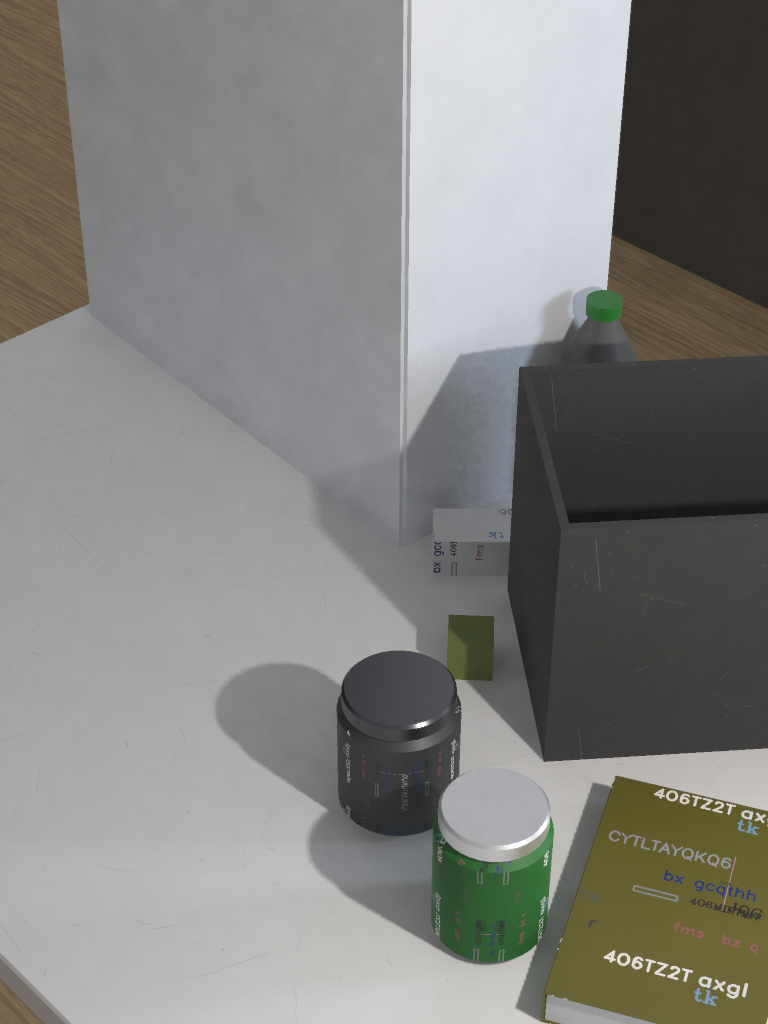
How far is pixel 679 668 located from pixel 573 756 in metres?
0.110

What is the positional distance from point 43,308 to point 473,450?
7.309 ft

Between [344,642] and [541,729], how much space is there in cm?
18.9

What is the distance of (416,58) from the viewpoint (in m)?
1.366

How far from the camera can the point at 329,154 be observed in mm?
1483

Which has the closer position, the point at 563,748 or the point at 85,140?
the point at 563,748

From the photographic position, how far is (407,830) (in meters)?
1.363

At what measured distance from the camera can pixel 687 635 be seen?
136.7cm

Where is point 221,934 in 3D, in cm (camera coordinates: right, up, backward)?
(-11.0, -28.6, -130.3)

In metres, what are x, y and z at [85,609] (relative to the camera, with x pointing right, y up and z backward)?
(-0.243, -0.079, -1.569)

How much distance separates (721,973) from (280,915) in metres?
0.299

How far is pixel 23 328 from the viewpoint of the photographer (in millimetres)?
3650

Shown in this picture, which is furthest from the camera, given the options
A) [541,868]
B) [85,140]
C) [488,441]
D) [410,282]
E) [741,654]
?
[85,140]

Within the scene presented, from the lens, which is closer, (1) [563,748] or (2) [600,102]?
(1) [563,748]

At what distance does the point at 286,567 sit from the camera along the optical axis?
1.612m

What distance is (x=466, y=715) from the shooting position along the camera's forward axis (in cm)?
147.2

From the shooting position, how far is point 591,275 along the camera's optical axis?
162.0cm

